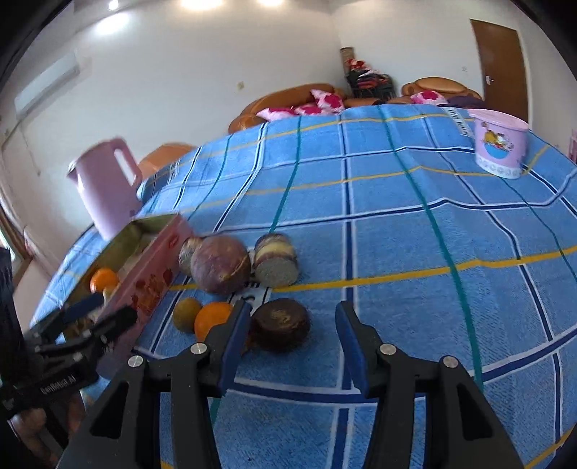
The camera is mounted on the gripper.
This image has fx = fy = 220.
The distance between the lens and point <210, 403> is 10.9 centimetres.
Of point <323, 367> and point <252, 291>, the shallower in depth is point <323, 367>.
distance from point <249, 300> to point <210, 403> is roughly 8.5 centimetres
From point <431, 241> to point <323, 367> it is 12.6 centimetres.
The scene depth at point <431, 241> is 15.3 centimetres.
Relative to the camera, point <311, 299> sits at a depth of 15.3 centimetres.
Comparing how far point <188, 357> and point <249, 300> are from the camera, the nearer is point <188, 357>.
